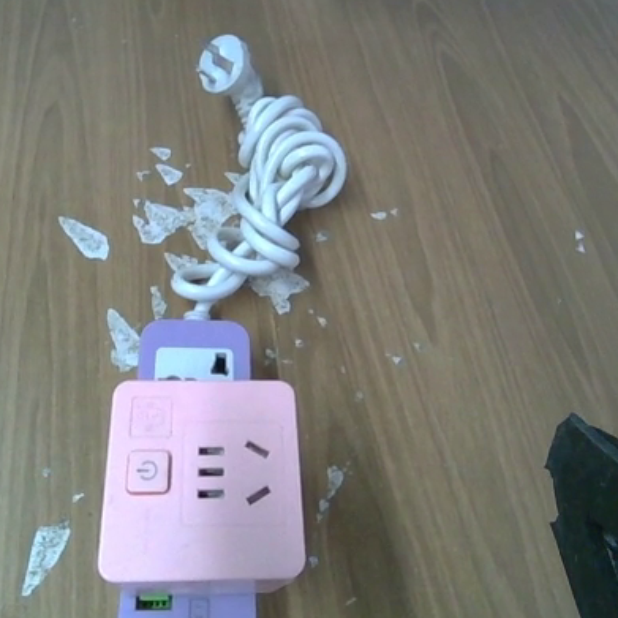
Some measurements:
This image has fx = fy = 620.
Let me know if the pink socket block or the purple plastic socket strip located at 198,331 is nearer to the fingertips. The pink socket block.
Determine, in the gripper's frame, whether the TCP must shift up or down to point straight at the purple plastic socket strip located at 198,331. Down.
